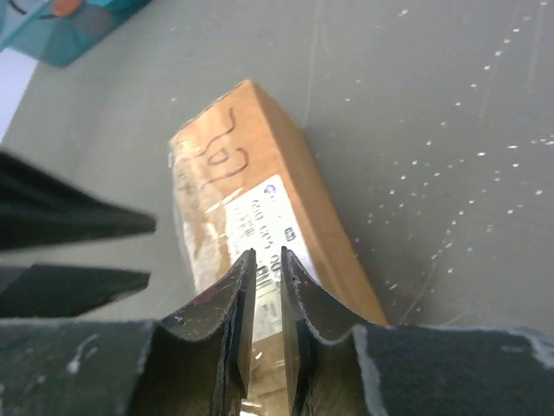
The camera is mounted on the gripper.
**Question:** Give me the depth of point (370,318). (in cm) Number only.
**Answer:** 17.6

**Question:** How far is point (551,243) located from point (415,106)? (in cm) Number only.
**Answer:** 11.5

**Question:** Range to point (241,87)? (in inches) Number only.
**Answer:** 8.5

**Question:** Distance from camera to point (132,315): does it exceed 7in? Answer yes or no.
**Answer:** Yes

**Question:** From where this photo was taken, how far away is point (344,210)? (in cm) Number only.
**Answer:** 23.7

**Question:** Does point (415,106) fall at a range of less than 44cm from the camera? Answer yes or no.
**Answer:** Yes

